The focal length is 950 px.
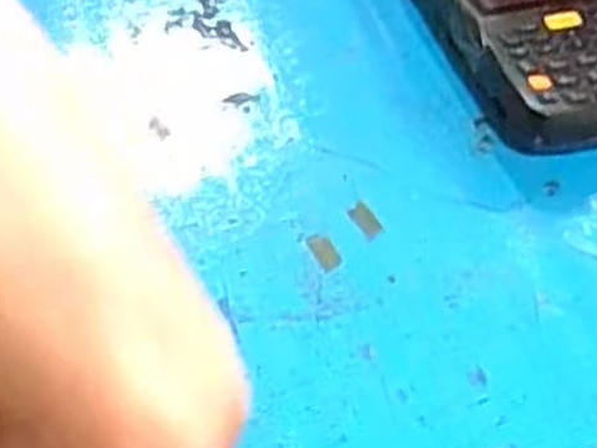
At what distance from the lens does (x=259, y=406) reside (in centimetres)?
29.2

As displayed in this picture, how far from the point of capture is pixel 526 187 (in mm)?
358

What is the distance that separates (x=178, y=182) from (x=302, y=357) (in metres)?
0.080

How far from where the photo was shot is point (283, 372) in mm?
298

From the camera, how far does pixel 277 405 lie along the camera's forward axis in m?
0.291

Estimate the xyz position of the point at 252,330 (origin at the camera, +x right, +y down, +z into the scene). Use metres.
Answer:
(-0.015, 0.034, 0.304)

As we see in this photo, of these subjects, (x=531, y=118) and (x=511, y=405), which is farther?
(x=531, y=118)

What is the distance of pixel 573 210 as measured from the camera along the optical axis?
0.355 meters

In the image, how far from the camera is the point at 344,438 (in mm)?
289

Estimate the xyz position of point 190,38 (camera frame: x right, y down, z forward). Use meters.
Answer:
(-0.044, -0.074, 0.380)

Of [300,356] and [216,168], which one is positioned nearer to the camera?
[300,356]

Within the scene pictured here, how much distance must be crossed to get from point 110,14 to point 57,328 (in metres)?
0.277

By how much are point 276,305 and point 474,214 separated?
0.278 feet

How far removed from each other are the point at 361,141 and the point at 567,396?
0.390 ft

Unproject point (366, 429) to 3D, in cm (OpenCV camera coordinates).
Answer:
(2.0, 6.3, 29.2)

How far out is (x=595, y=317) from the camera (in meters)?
0.329

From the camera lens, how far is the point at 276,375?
297mm

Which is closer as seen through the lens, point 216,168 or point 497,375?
point 497,375

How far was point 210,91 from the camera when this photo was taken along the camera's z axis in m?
0.363

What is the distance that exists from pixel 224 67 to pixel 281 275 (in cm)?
9.8

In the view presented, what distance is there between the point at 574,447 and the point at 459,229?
8.4 cm
